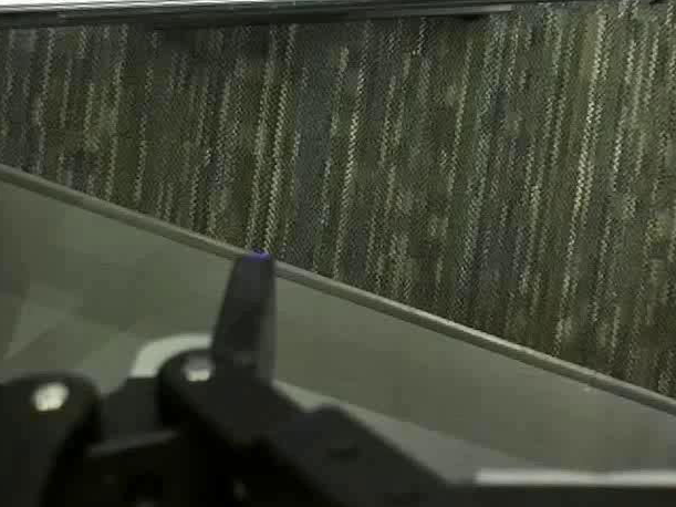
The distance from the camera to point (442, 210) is 1.34 m.
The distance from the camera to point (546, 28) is 1.31 m.
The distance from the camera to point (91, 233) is 1.36 m.
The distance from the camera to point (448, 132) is 1.33 m.
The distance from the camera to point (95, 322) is 1.38 m.
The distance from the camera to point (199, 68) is 1.32 m.
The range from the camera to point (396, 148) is 1.33 m.
